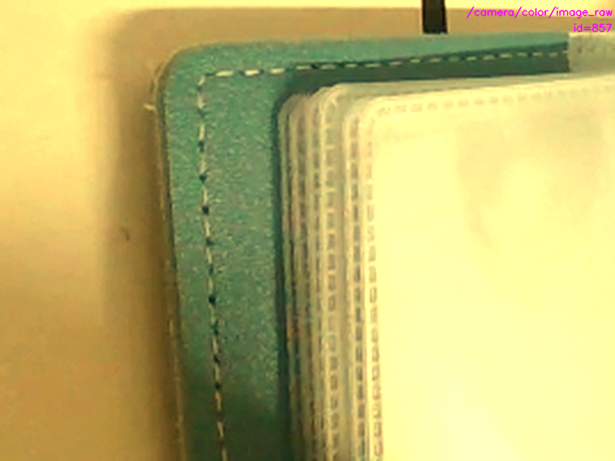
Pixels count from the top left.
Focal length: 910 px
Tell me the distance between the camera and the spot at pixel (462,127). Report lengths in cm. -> 9.6 centimeters
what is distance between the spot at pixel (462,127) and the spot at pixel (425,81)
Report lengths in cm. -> 0.8 centimeters
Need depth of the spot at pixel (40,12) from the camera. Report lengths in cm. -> 8.3 centimeters
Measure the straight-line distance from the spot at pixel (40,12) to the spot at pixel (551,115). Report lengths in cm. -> 5.8 centimeters
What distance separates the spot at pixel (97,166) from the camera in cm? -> 8.7 centimeters
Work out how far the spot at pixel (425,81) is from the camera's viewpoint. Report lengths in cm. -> 10.0 centimeters
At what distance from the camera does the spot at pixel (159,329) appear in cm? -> 9.3 centimeters
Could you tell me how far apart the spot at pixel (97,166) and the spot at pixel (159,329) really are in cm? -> 1.8 centimeters
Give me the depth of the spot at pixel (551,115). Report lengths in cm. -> 10.5 centimeters
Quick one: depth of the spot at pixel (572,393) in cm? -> 11.2 centimeters
